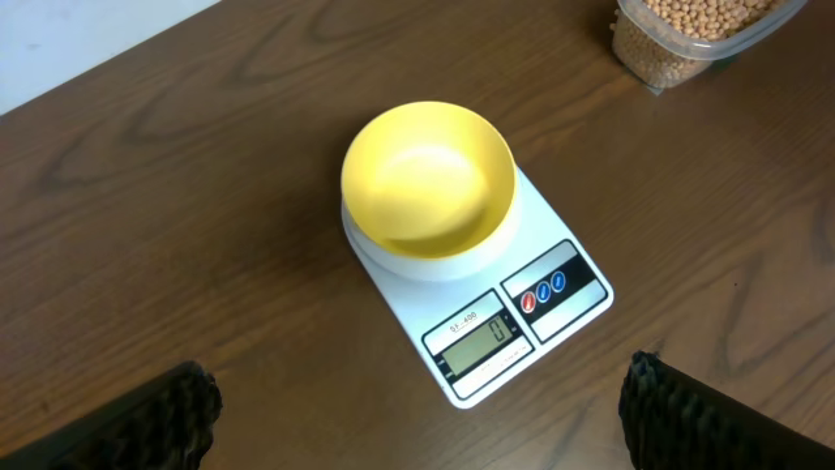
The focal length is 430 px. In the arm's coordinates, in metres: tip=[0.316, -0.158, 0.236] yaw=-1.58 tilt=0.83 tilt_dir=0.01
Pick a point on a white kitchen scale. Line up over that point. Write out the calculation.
White kitchen scale: pixel (485, 320)
Spot straight below the gripper: (425, 396)
Gap right in the picture ≈ 0.046 m
Gap up in the picture ≈ 0.054 m
Picture right, in the arm's axes = (cos(yaw), sin(yaw)) = (cos(-1.58), sin(-1.58)) = (-0.009, -1.000)
Picture up, in the arm's axes = (-sin(yaw), cos(yaw)) = (1.000, -0.009)
Move = gap right * picture right + gap up * picture up = 0.046 * (-0.009, -1.000) + 0.054 * (1.000, -0.009) = (0.054, -0.046) m
Goal = tip + move = (0.316, -0.158) + (0.054, -0.046) = (0.370, -0.204) m
Length of the move = sqrt(0.054^2 + (-0.046)^2) = 0.071 m
Lined up already (within 0.02 m)? 0.071 >= 0.02, so no
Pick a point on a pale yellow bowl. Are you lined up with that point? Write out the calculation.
Pale yellow bowl: pixel (427, 167)
Spot straight below the gripper: (425, 396)
Gap right in the picture ≈ 0.000 m
Gap up in the picture ≈ 0.170 m
Picture right, in the arm's axes = (cos(yaw), sin(yaw)) = (cos(-1.58), sin(-1.58)) = (-0.009, -1.000)
Picture up, in the arm's axes = (-sin(yaw), cos(yaw)) = (1.000, -0.009)
Move = gap right * picture right + gap up * picture up = 0.000 * (-0.009, -1.000) + 0.170 * (1.000, -0.009) = (0.170, -0.002) m
Goal = tip + move = (0.316, -0.158) + (0.170, -0.002) = (0.486, -0.160) m
Length of the move = sqrt(0.170^2 + (-0.002)^2) = 0.170 m
Lined up (within 0.02 m)? 0.170 >= 0.02, so no
